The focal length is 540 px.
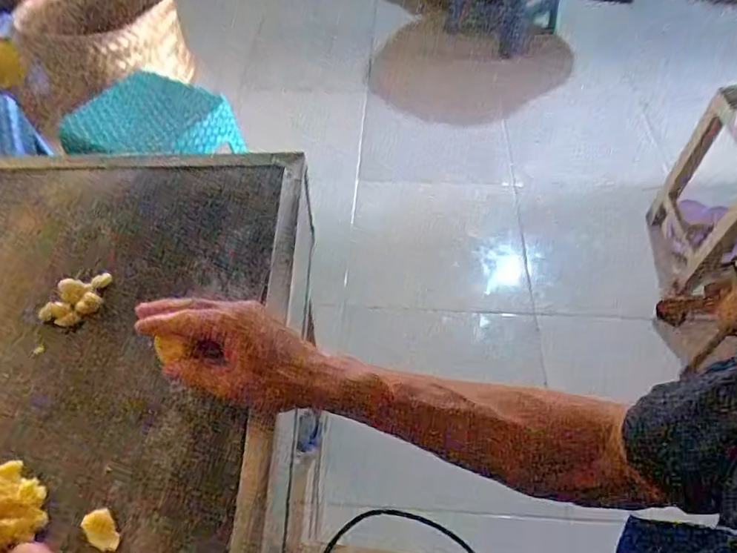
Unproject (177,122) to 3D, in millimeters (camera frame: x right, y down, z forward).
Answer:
(-405, -326, 1140)

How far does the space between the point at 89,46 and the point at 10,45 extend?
361mm

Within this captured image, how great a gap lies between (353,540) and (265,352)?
10.19 inches

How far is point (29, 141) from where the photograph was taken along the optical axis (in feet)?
3.781

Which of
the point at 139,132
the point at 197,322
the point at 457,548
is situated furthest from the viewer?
the point at 139,132

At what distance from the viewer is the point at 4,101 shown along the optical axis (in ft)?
3.757

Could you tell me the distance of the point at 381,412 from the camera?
0.435 m

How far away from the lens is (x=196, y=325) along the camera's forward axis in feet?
1.365

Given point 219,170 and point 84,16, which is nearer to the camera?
point 219,170

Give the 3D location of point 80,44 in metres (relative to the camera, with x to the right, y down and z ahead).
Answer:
(-0.810, -0.651, 1.510)

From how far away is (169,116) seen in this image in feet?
3.745

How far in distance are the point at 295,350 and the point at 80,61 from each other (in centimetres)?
153.3

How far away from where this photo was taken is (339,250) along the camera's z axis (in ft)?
3.029

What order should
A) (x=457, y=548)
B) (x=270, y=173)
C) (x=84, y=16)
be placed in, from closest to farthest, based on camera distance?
1. (x=457, y=548)
2. (x=270, y=173)
3. (x=84, y=16)

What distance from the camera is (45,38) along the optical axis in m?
1.529

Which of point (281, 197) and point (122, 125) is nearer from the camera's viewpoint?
point (281, 197)

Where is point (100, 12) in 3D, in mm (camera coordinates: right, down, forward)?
(-700, -689, 1404)

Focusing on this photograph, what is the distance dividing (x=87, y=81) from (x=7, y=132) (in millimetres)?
573

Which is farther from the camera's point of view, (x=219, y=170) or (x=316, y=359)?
(x=219, y=170)

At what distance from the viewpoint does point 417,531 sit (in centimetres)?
56.7

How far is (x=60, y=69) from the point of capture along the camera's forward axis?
160.3 centimetres

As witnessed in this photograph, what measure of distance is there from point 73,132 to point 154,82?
0.650 ft

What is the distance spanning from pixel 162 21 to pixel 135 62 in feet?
0.490
